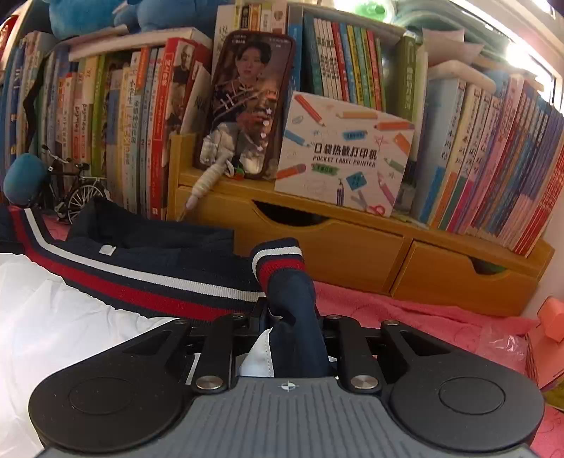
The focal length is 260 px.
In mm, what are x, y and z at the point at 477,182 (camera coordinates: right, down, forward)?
(209, -67, 233)

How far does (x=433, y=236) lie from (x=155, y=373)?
10.28 inches

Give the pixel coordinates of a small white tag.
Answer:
(106, 249)

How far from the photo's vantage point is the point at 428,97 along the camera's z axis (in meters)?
0.227

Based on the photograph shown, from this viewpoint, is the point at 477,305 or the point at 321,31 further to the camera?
the point at 477,305

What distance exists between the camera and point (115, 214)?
223mm

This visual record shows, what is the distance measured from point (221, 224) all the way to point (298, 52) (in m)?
0.201

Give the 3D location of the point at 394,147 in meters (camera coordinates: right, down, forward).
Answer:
(0.093, -0.085, 0.209)

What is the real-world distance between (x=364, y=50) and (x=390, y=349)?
0.293m

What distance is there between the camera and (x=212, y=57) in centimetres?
22.6

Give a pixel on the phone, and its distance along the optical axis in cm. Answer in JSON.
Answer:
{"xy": [247, 102], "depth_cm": 23.7}

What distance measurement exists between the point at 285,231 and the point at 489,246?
0.253 metres

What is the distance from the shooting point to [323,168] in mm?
226

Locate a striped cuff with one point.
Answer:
(279, 260)

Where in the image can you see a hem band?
(133,282)

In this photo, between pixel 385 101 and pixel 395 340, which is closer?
pixel 395 340

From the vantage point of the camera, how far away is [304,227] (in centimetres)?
25.0

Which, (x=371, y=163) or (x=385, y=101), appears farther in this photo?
(x=385, y=101)

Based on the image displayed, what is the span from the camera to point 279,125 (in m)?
0.245

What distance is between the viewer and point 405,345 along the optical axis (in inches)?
2.78

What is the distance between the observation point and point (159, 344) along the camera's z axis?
0.073 m
